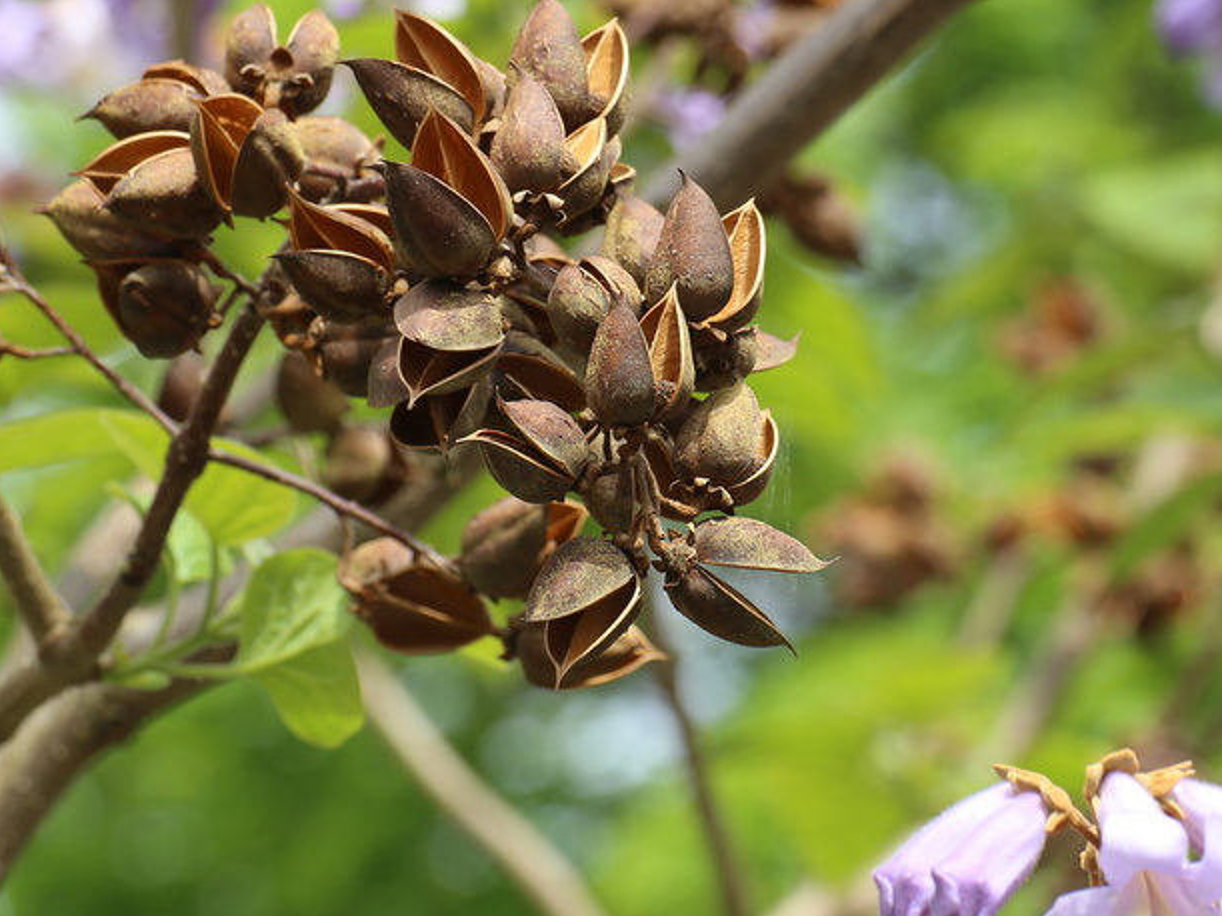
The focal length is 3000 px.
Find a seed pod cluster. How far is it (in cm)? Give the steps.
Location: (475, 319)
Opposite edges: (161, 67), (781, 633)
Size in the image = √((781 − 161)² + (633 − 67)²) = 839 px
Physical size ≈ 16.3 cm
Distance = focal length × physical size / size in the image = 3000 × 16.3 / 839 = 58.3 cm
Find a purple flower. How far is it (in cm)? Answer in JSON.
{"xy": [961, 869], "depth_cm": 59.8}
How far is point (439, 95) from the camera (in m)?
0.597
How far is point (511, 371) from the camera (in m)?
0.577
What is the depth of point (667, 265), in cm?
57.3
